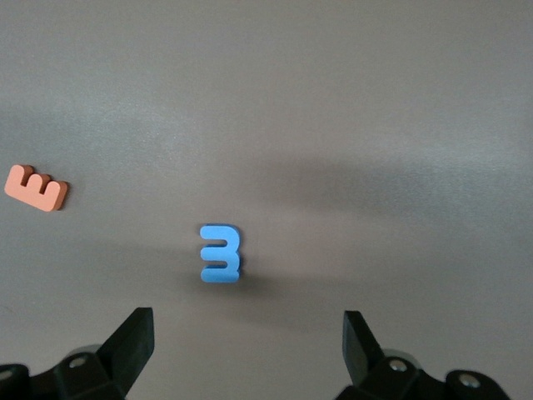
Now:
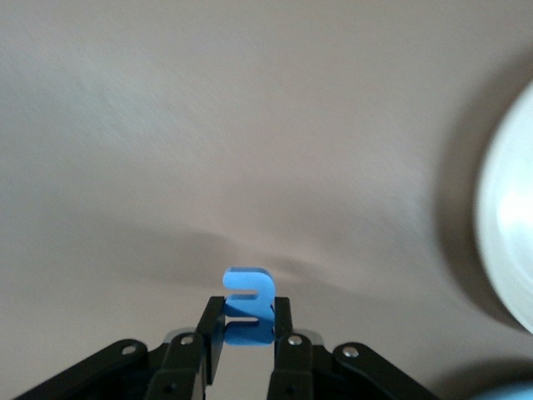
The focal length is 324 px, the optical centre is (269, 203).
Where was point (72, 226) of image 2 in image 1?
[204, 286]
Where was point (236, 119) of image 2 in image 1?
[347, 160]
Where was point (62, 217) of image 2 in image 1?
[195, 280]
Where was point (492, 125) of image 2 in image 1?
out of view
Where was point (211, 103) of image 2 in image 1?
[320, 149]
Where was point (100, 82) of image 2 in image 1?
[212, 148]
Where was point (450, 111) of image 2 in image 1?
out of view
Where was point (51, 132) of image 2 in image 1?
[173, 203]
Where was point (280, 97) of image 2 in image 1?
[385, 131]
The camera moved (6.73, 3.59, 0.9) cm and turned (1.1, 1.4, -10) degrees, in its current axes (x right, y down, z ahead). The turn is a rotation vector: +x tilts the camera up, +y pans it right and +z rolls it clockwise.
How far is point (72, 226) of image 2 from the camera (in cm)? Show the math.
Same point in image 1: (204, 286)
Lens distortion: small
Without the rotation = (204, 286) rotated by (-1.1, -1.4, 10) degrees = (181, 280)
Shift in x = 181 - 72 = 109 px
Pixels from centre = 181 - 269 = -88 px
Depth = (focal length · move right - pixels from centre · move ahead) / shift = (324 · 6.73 - (-88) · 0.9) / 109 = (2180.52 - (-79.2)) / 109 = 2259.72 / 109 = 20.7 cm
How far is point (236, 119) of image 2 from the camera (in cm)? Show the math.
Same point in image 1: (347, 160)
Lens distortion: small
Without the rotation = (347, 160) rotated by (-1.1, -1.4, 10) degrees = (344, 180)
Shift in x = 344 - 236 = 108 px
Pixels from centre = 344 - 269 = 75 px
Depth = (focal length · move right - pixels from centre · move ahead) / shift = (324 · 6.73 - 75 · 0.9) / 108 = (2180.52 - 67.5) / 108 = 2113.02 / 108 = 19.6 cm
